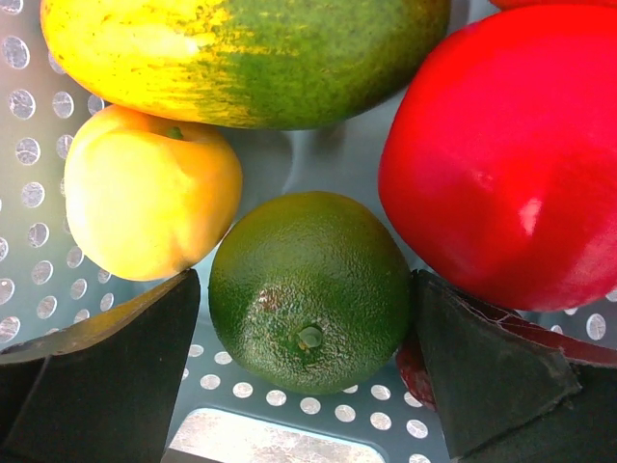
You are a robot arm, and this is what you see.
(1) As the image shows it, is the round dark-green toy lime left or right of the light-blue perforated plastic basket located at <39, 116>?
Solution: right
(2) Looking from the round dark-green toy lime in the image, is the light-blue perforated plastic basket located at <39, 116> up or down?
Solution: up
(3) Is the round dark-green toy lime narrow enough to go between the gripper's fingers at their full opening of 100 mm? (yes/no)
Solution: Yes
